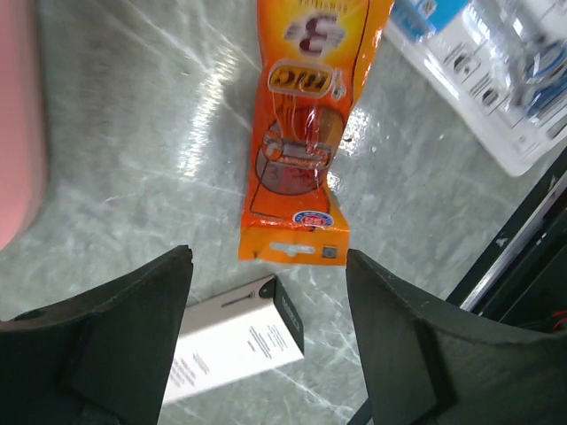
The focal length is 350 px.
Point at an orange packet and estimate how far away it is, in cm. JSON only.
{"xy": [317, 43], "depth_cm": 16.6}
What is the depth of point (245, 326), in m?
0.24
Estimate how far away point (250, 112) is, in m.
0.22
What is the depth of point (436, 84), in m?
0.21
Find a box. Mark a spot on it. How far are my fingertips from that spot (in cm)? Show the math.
Where the fingertips would meet: pixel (268, 256), depth: about 14.9 cm
Box: pixel (241, 334), depth: about 24.6 cm
Ahead = object depth - fingertip depth = 24.6 - 14.9 = 9.7 cm
Right of the fingertips: about -2.3 cm
Down from the fingertips: about 6.7 cm
Total distance = sqrt(ahead^2 + right^2 + down^2) = sqrt(9.7^2 + (-2.3)^2 + 6.7^2) = 12.0 cm
